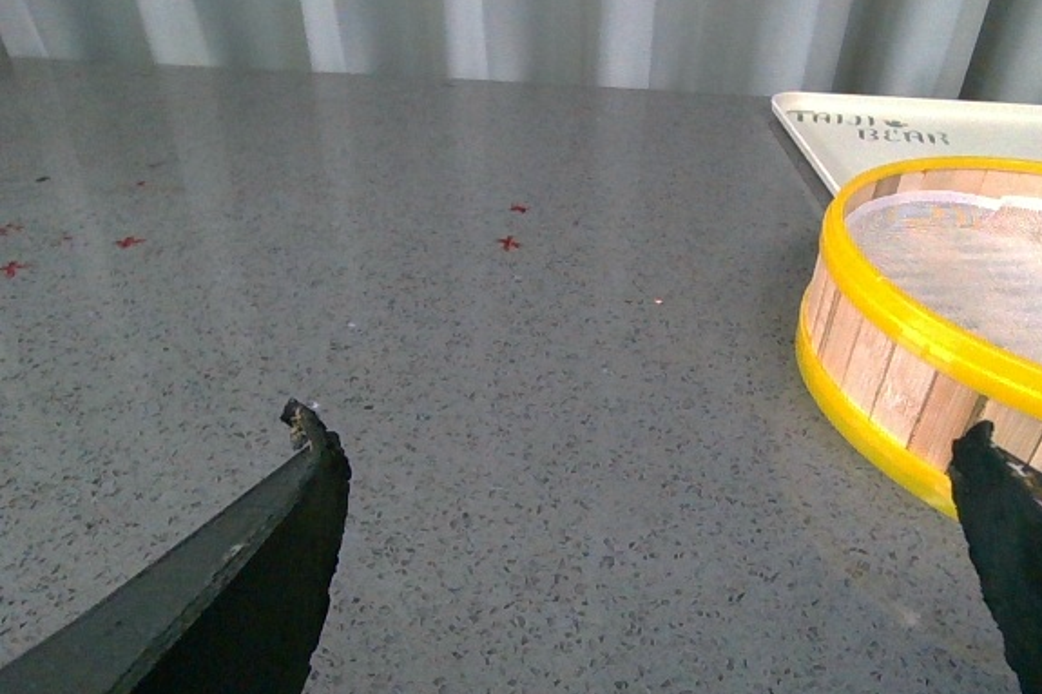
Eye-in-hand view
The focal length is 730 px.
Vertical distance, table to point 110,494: 0 cm
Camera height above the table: 19 cm
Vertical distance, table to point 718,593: 0 cm
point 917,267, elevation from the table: 3 cm
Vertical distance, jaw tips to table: 12 cm
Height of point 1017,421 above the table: 5 cm
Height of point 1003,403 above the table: 5 cm
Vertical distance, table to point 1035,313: 3 cm
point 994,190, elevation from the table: 5 cm
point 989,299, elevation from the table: 3 cm
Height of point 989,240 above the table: 3 cm
